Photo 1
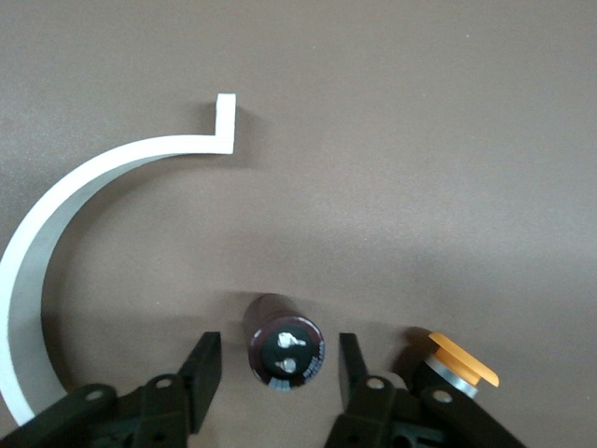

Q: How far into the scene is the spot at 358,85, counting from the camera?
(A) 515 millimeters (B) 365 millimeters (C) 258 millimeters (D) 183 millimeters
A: (D) 183 millimeters
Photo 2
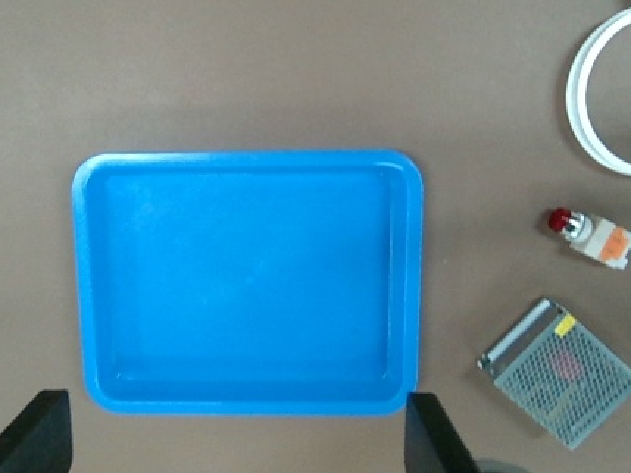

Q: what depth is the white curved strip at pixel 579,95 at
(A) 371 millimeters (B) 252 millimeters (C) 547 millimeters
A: (C) 547 millimeters
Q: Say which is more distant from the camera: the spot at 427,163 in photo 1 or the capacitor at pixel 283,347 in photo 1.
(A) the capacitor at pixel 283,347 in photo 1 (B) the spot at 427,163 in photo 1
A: (B) the spot at 427,163 in photo 1
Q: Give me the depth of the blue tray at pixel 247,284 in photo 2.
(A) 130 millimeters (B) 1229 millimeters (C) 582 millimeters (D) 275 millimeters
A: (C) 582 millimeters
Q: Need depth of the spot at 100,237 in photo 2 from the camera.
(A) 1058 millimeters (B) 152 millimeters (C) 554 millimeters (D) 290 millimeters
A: (C) 554 millimeters
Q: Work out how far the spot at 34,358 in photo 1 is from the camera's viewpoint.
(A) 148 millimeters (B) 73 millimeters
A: (A) 148 millimeters
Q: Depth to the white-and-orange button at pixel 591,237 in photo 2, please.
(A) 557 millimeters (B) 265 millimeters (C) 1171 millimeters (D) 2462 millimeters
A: (A) 557 millimeters
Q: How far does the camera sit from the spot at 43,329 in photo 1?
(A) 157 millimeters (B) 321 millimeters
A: (A) 157 millimeters
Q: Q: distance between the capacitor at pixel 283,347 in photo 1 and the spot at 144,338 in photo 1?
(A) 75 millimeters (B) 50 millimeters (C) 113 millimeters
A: (A) 75 millimeters
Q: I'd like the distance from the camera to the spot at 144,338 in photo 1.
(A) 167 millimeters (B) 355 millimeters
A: (A) 167 millimeters
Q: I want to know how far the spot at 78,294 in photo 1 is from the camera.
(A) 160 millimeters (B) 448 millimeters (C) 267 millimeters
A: (A) 160 millimeters
